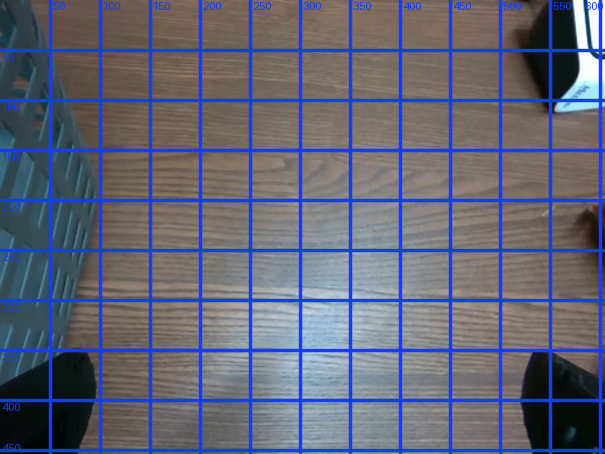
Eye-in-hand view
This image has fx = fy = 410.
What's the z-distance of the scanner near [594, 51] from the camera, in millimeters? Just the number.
415
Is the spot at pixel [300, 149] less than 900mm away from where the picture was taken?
Yes
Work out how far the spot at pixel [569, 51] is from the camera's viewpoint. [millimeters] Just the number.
426
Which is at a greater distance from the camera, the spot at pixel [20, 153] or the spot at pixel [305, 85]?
spot at pixel [305, 85]
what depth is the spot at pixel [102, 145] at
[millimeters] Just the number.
369
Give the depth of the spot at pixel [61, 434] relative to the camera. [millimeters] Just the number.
84
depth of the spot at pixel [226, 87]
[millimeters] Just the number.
408
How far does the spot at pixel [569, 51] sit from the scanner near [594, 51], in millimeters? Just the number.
22
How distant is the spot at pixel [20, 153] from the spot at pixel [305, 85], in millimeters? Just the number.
292
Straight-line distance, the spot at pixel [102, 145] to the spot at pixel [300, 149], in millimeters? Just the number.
182
